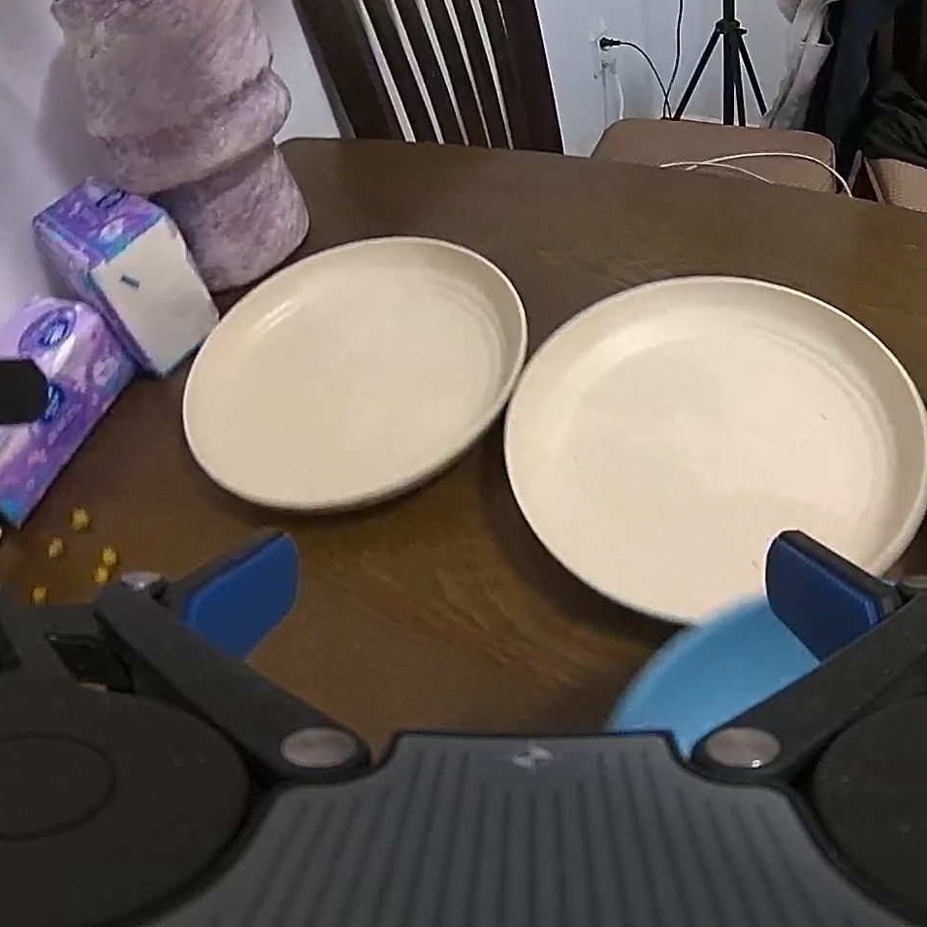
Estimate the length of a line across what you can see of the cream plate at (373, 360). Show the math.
Actual size ≈ 19.7 cm
Opposite edges: (193, 452), (518, 296)
Size in pixels = √((518 - 193)² + (452 - 296)²) = 361 px
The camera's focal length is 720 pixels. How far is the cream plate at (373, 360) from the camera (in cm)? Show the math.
Distance from the camera = focal length × actual size / size in pixels = 720 × 19.7 / 361 = 39.3 cm
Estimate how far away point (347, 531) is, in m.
0.336
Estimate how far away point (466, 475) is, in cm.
35.0
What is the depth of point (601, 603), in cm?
29.5
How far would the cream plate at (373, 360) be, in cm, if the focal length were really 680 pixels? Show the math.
Distance from the camera = focal length × actual size / size in pixels = 680 × 19.7 / 361 = 37.1 cm
